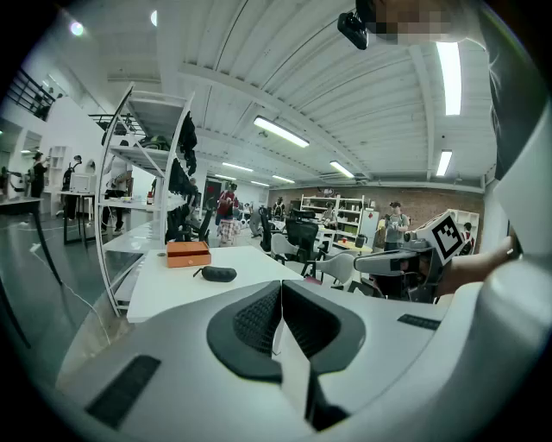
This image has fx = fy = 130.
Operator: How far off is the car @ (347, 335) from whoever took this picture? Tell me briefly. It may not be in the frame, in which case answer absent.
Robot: absent
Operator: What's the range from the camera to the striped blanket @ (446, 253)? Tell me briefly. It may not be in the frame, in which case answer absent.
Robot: absent
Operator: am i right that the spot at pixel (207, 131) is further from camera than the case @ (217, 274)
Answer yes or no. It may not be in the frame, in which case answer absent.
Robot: yes
